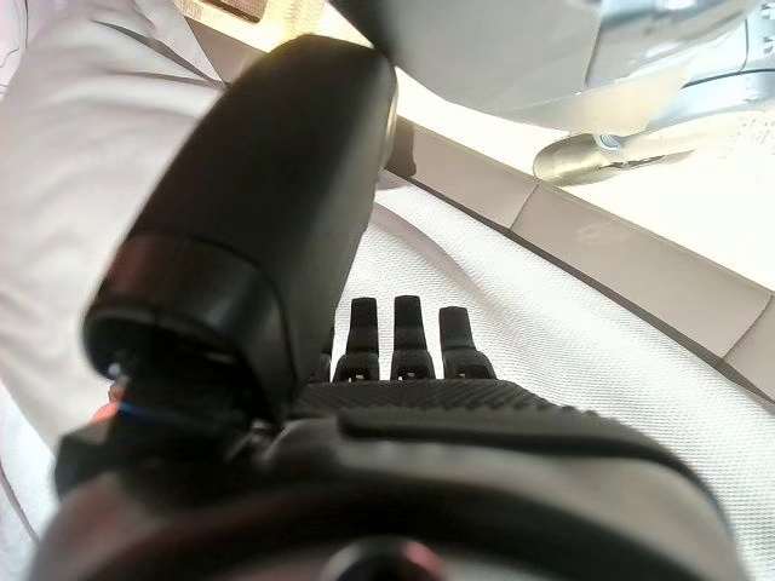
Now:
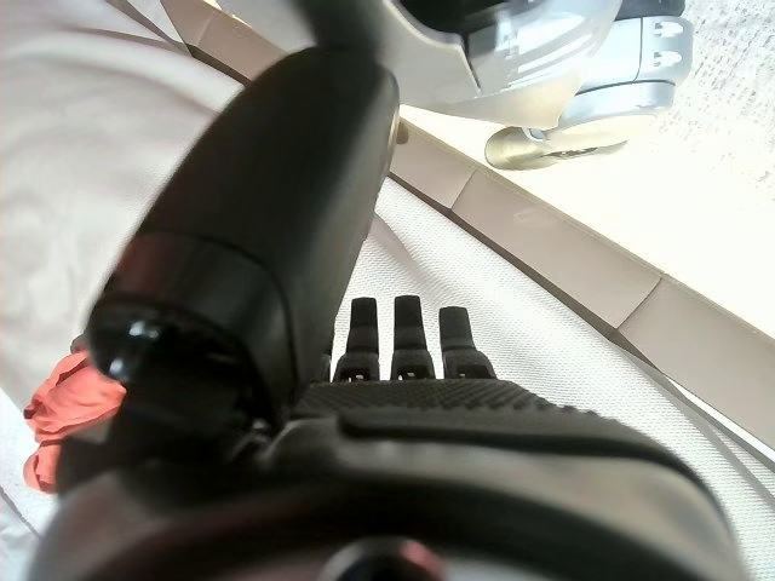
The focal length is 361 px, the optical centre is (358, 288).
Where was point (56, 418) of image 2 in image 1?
hidden
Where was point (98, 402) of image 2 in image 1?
hidden
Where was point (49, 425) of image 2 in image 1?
hidden
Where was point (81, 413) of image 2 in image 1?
hidden
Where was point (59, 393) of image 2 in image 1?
hidden
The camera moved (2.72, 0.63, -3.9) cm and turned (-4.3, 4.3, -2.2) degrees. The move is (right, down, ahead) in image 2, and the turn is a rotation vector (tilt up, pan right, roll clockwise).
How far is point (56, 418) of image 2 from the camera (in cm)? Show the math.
Same point in image 1: hidden, so can't triangulate
Estimated depth: about 36.9 cm
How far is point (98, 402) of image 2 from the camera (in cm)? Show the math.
Same point in image 1: hidden, so can't triangulate
Estimated depth: about 37.4 cm
